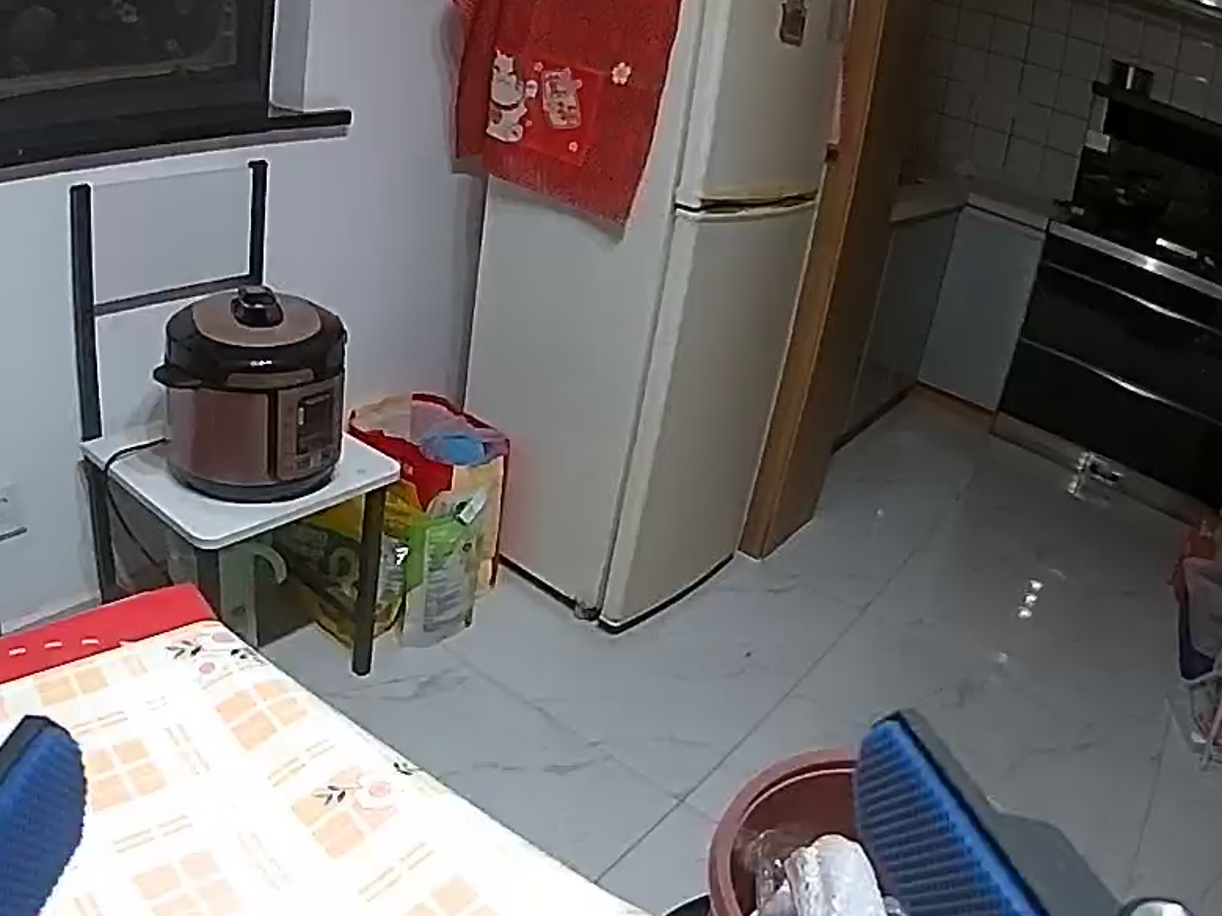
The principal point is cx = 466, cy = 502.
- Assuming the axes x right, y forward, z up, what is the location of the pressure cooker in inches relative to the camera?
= (-12.3, 51.7, 4.3)
